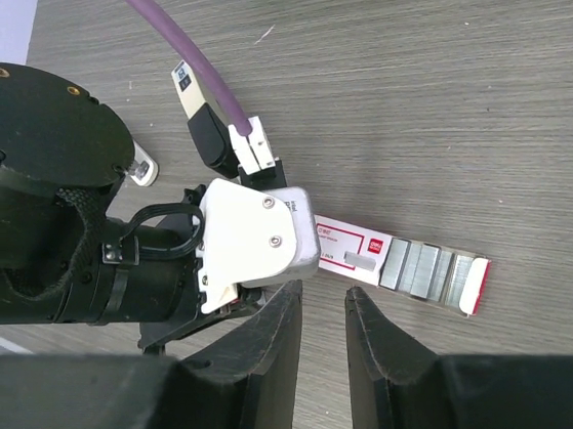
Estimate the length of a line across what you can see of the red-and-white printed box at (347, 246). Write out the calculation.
True size ≈ 3.7 cm
Opposite edges: (340, 274), (354, 225)
Size in pixels = √((354 - 340)² + (274 - 225)²) = 51 px
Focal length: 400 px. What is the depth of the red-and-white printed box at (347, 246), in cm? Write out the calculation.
Distance from the camera = focal length × true size / size in pixels = 400 × 3.7 / 51 = 29.0 cm
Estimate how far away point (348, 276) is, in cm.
31.2
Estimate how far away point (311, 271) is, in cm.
19.1
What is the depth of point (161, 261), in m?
0.213
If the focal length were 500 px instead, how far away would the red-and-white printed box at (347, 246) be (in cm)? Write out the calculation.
Distance from the camera = focal length × true size / size in pixels = 500 × 3.7 / 51 = 36.3 cm
